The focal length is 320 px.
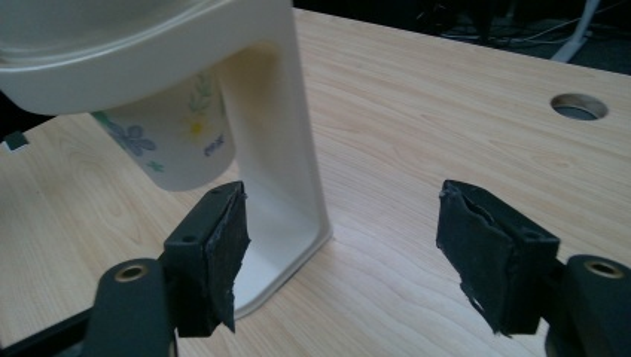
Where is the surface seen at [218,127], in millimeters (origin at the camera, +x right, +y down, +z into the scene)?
(-50, -26, 167)

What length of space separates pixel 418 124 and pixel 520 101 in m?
0.116

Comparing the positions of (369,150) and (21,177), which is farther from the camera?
(21,177)

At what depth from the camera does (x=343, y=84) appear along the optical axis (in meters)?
0.424

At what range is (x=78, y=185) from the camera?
1.153 feet

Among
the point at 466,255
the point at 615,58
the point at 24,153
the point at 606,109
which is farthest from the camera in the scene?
the point at 615,58

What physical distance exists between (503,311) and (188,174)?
0.491 ft

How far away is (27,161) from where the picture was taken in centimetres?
39.5

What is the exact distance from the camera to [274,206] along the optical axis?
0.269 m

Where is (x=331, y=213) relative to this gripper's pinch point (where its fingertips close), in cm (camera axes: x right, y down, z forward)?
(0.5, 2.4, 16.9)

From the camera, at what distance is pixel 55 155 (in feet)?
1.303

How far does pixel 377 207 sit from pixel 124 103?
0.212m

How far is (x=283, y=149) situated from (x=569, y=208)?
230 mm

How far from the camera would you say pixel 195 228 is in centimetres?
7.3

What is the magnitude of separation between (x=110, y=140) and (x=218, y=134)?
313 mm

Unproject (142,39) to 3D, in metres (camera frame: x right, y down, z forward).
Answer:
(-0.056, -0.045, 0.105)

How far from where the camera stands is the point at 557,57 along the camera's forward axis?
5.017ft

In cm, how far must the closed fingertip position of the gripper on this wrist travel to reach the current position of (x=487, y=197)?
4.6

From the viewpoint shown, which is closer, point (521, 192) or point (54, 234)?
point (521, 192)

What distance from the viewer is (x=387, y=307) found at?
0.720 feet

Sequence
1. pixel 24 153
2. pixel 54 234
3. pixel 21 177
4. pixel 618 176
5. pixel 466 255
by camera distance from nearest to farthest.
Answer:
pixel 466 255
pixel 618 176
pixel 54 234
pixel 21 177
pixel 24 153

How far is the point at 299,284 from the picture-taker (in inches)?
9.41

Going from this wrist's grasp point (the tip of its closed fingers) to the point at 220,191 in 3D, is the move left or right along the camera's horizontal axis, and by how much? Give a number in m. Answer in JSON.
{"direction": "left", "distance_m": 0.035}

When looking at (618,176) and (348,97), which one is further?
(348,97)

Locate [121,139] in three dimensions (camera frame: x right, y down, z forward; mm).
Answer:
(-89, -18, 148)

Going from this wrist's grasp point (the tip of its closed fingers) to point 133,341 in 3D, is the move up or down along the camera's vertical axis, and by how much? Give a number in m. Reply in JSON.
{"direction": "down", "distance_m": 0.018}

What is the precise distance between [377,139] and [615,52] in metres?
1.909
